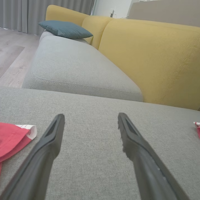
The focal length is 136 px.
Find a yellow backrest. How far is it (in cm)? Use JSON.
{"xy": [162, 58], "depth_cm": 64.8}
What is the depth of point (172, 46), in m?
0.606
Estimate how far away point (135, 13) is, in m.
1.486
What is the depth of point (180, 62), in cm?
57.1
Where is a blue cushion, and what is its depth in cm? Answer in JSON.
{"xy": [63, 29], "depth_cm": 143.3}
